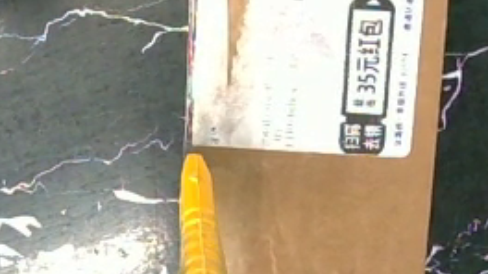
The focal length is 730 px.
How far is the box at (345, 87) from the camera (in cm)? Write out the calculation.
Physical span ~ 7.1 cm
Edges: (189, 87), (439, 87)
Apparent span = 439 - 189 = 250 px
Depth = focal length * physical span / apparent span = 730 * 7.1 / 250 = 20.7 cm
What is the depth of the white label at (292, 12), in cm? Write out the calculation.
Physical span ~ 6.4 cm
Edges: (196, 7), (421, 21)
Apparent span = sqrt((421 - 196)**2 + (21 - 7)**2) = 225 px
Depth = focal length * physical span / apparent span = 730 * 6.4 / 225 = 20.8 cm
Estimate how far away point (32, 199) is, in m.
0.285
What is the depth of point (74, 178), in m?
0.284
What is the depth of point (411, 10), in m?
0.203
